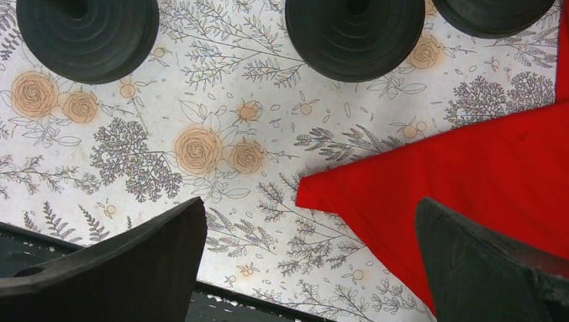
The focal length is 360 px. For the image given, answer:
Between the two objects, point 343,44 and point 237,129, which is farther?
point 237,129

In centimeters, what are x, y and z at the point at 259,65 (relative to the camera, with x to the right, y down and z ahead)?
(-2.1, -8.0, 30.8)

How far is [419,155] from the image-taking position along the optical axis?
11.52 inches

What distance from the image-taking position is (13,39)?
1.057 feet

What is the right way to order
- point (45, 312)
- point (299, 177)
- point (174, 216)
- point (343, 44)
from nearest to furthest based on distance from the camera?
point (45, 312), point (174, 216), point (343, 44), point (299, 177)

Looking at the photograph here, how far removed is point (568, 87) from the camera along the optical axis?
28.5cm

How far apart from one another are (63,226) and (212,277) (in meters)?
0.136

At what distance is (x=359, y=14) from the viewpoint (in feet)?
0.919

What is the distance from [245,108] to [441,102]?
0.165 m

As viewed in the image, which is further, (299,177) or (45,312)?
(299,177)

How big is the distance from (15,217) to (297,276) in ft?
0.817

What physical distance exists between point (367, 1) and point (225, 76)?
129 mm

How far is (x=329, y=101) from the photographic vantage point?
30.4cm

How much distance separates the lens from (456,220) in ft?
0.357

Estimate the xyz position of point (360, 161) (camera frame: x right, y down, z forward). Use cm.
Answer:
(6.3, 0.1, 29.6)

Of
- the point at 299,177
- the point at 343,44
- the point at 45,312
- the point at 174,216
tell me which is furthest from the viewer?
the point at 299,177

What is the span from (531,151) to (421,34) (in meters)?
0.134

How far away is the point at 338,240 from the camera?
1.014 feet

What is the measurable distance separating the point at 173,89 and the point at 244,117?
0.064 m

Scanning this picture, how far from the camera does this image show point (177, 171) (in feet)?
1.039

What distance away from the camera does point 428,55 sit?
29.6 centimetres

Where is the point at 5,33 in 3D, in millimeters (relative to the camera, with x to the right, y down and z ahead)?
(-234, -108, 322)
